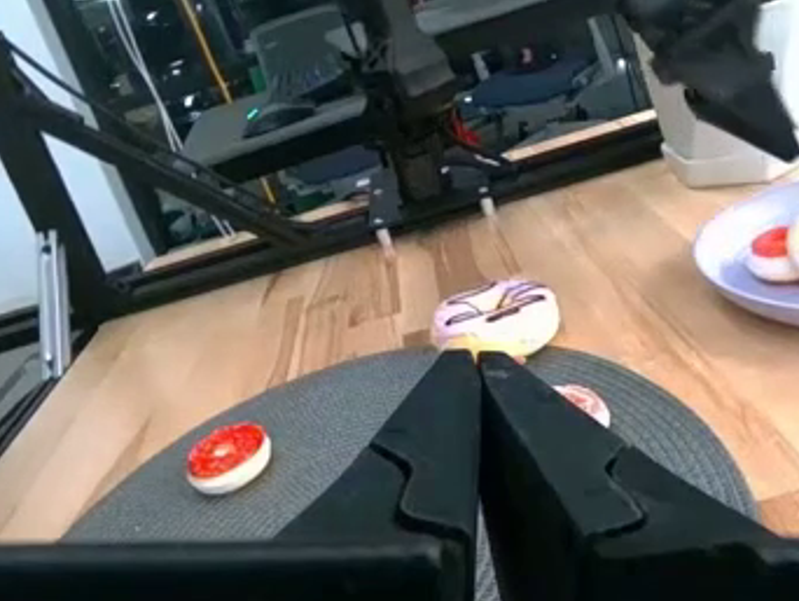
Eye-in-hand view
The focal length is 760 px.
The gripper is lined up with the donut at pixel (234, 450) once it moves 4.4 in left and 8.0 in down.
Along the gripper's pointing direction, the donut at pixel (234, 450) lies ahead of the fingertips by 10.6 in.
